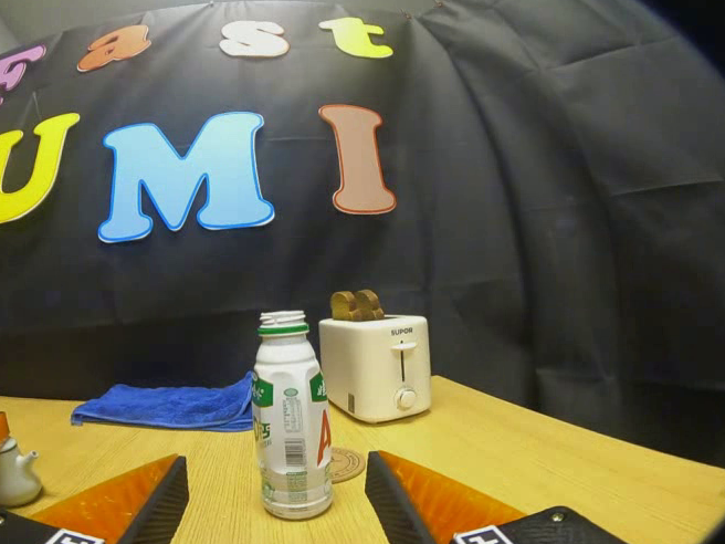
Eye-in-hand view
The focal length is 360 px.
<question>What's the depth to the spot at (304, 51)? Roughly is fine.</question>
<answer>0.78 meters</answer>
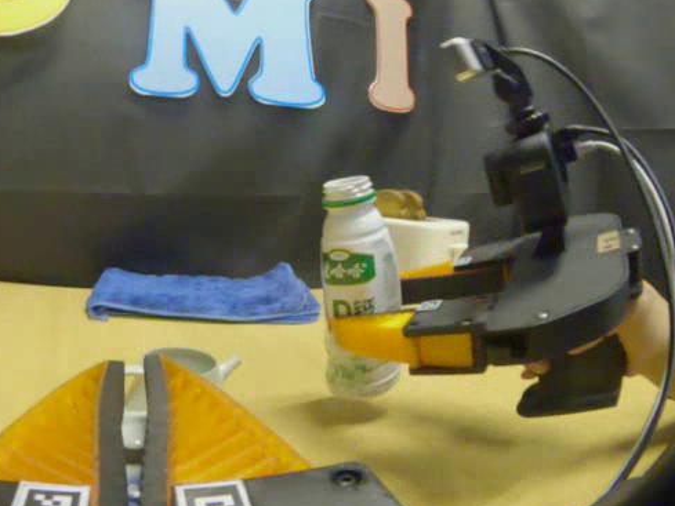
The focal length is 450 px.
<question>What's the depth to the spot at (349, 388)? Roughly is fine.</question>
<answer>0.33 meters</answer>
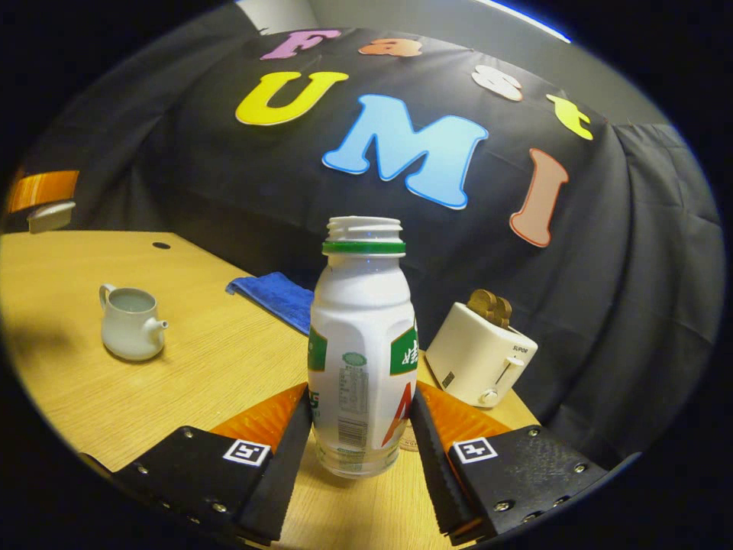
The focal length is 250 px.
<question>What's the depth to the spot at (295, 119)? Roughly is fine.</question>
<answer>0.50 meters</answer>
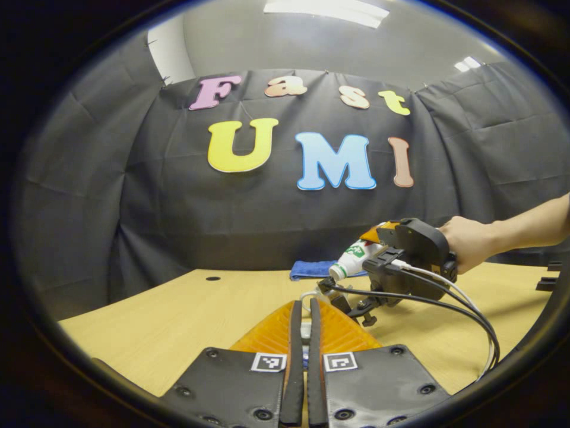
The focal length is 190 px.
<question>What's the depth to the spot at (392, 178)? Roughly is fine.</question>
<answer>0.82 meters</answer>
